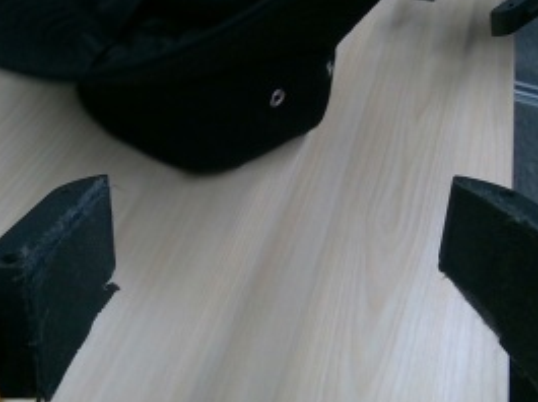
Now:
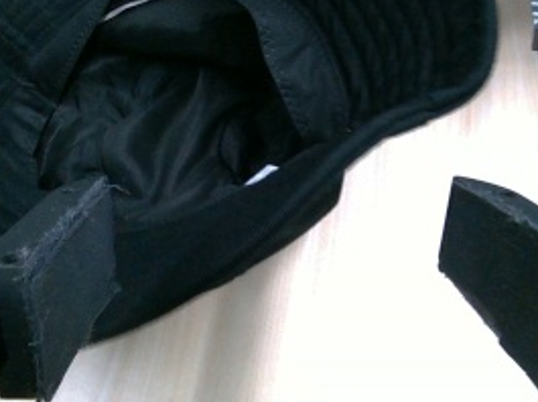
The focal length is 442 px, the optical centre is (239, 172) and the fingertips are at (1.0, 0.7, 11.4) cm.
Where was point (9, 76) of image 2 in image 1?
[83, 13]
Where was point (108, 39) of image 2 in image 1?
out of view
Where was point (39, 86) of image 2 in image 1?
[103, 26]
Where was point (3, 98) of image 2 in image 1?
[75, 25]
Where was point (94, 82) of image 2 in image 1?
[147, 33]
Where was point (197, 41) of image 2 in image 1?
[231, 6]
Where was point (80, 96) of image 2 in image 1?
[133, 41]
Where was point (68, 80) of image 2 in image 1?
[126, 24]
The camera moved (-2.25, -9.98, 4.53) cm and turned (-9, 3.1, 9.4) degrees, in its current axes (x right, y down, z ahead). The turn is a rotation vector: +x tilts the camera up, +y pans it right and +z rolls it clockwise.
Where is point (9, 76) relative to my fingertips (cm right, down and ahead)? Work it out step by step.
In image 1: (83, 13)
Lens distortion: small
Corrected for the turn = (83, 13) rotated by (9, -3.1, -9.4) degrees = (11, -42)
Parallax in y = -42 − 76 = -118 px
Pixels from centre = -42 − 172 = -214 px
Depth = (focal length × move down − pixels from centre × move ahead) / parallax = (442 × (-9.98) − (-214) × 4.53) / (-118) = (-4411.16 − (-969.42)) / (-118) = -3441.74 / (-118) = 29.2 cm
Right of the camera ≈ -15.4 cm
Down from the camera ≈ -6.5 cm
From the fingertips = (right, down, depth) − fingertips = (-15.4, -6.5, 29.2) − (1.0, 0.7, 11.4) = (-16.4, -7.2, 17.8) cm
Is that point where the fingertips would close? no
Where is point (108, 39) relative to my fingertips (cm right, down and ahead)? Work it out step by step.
In image 1: out of view, so can't triangulate
Depth by eye ≈ 28.8 cm
Right of the camera = (x − centre x) × depth / focal length = (108 − 239) × 28.8 / 442 = -8.5 cm
Down from the camera = (y − centre y) × depth / focal length = (39 − 172) × 28.8 / 442 = -8.7 cm
From the fingertips = (right, down, depth) − fingertips = (-8.5, -8.7, 28.8) − (1.0, 0.7, 11.4) = (-9.5, -9.4, 17.4) cm
Is that point where the fingertips would close? no
